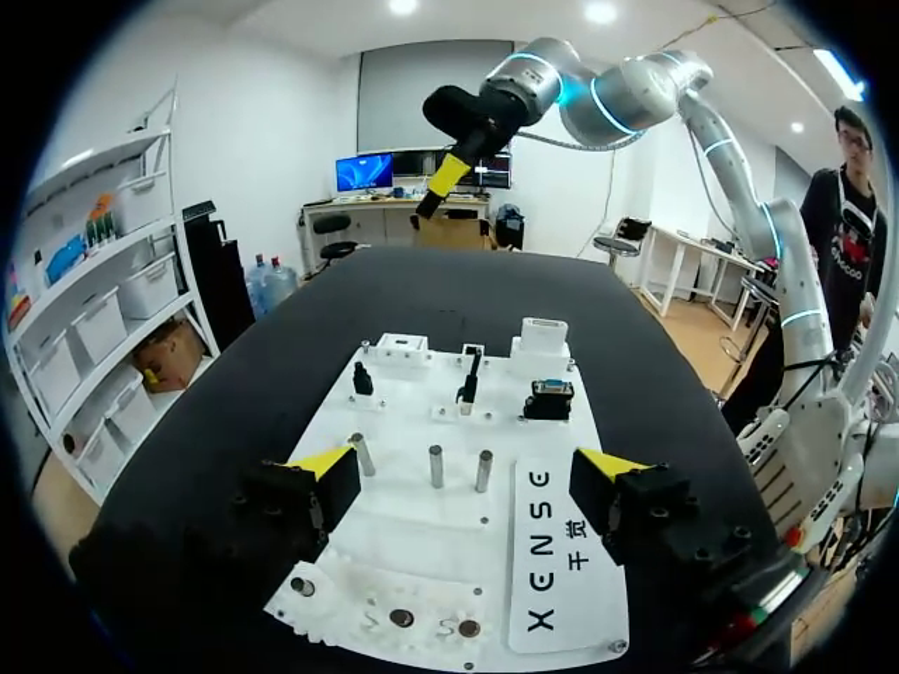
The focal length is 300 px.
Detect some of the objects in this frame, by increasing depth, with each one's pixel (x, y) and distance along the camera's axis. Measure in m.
metal peg: [485, 458]; 0.163 m
metal peg: [436, 451]; 0.165 m
metal peg: [356, 440]; 0.170 m
black connector plug: [363, 382]; 0.243 m
cardboard box: [444, 232]; 1.606 m
black office chair: [627, 240]; 1.918 m
white desk: [349, 207]; 2.178 m
computer monitor: [365, 172]; 2.378 m

